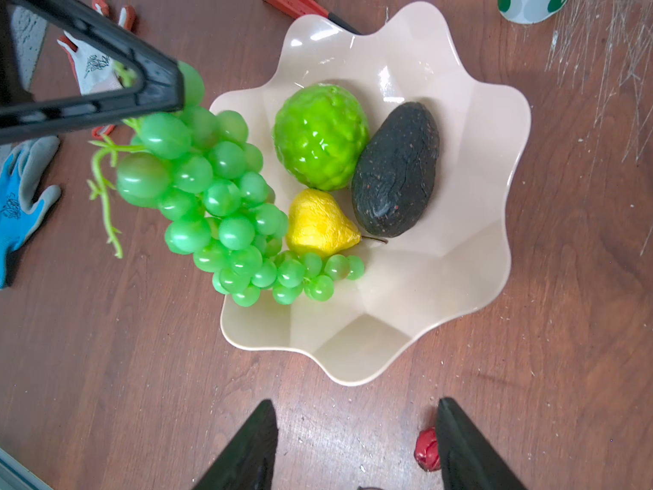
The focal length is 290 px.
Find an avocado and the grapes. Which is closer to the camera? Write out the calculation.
Avocado: at (395, 171), depth: about 19.0 cm
Grapes: at (220, 209), depth: about 16.5 cm
Compare the depths: 16.5 < 19.0
Closer to the camera: grapes
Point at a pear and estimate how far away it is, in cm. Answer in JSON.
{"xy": [317, 225], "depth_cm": 21.5}
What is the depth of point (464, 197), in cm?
20.4
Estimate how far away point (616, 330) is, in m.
0.19
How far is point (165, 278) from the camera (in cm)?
32.9
